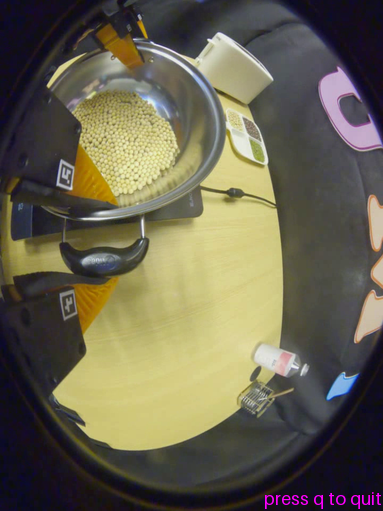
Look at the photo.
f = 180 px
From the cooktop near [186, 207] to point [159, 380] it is 31.2 cm.
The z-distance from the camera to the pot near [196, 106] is 16.1 cm.
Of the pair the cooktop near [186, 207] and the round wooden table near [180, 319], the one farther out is the round wooden table.
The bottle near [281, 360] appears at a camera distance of 31.0 cm.
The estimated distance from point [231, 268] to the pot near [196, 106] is 29.9 cm.
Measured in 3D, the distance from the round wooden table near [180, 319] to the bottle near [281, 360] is 31.9 cm.
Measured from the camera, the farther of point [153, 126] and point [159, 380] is point [159, 380].
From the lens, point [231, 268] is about 34.3 cm away.
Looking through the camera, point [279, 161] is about 37.0 cm away.
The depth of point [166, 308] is 26.5 cm.
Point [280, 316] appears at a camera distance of 48.3 cm.
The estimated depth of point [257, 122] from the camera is 37.5 cm.
